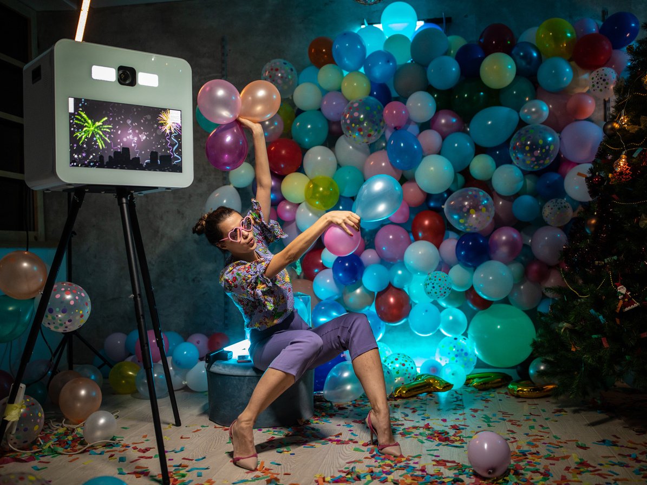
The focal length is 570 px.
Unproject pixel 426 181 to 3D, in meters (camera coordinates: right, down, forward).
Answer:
(0.60, -0.36, 3.30)

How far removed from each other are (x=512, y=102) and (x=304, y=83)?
4.22 ft

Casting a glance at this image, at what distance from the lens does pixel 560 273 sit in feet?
10.6

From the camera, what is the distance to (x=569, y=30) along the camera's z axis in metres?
3.20

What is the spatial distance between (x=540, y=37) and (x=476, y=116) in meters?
0.57

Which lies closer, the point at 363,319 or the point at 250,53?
the point at 363,319

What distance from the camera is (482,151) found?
3508mm

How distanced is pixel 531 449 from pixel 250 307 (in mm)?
1296

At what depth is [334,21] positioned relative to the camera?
3818 mm

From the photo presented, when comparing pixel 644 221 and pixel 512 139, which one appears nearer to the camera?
pixel 644 221

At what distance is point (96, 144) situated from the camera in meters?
2.02

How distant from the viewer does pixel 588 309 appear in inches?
104

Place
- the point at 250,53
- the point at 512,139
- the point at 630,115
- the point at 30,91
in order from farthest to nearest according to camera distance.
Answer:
the point at 250,53
the point at 512,139
the point at 630,115
the point at 30,91

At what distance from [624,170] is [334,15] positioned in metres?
2.18

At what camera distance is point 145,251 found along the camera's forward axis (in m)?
4.19

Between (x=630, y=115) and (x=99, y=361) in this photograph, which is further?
(x=99, y=361)

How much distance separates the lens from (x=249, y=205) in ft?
12.9

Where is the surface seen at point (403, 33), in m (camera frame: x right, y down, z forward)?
(0.50, -1.32, 3.56)

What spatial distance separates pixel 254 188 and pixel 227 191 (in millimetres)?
365

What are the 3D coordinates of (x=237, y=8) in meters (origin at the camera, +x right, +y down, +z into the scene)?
(-0.60, -1.63, 3.97)

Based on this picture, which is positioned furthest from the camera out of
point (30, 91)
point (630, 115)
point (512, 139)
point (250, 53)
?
point (250, 53)

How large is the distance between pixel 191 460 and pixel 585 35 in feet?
9.80

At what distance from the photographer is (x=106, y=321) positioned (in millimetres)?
4106
